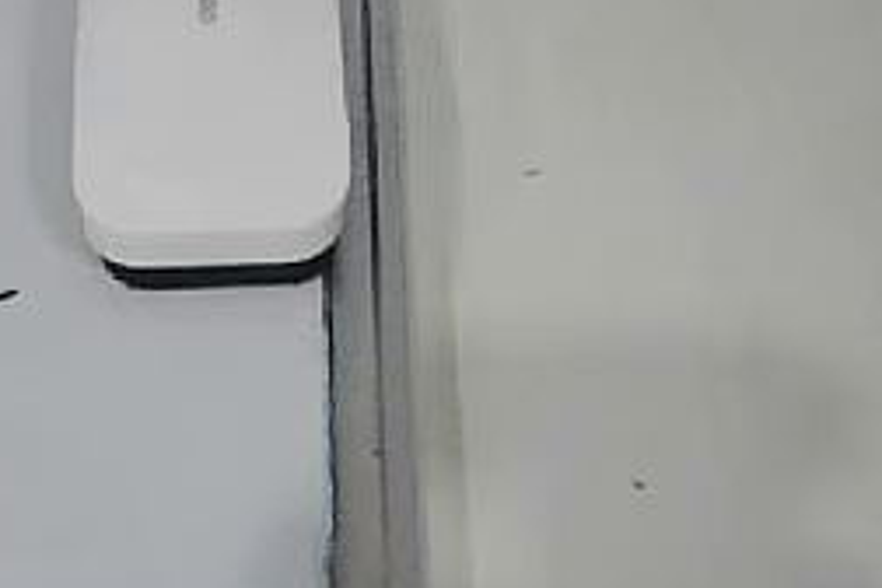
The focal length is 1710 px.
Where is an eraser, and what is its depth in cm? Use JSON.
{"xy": [211, 61], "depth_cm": 39.1}
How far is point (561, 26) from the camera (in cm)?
45.4
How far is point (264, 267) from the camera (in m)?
0.39
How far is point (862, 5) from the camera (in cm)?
45.7
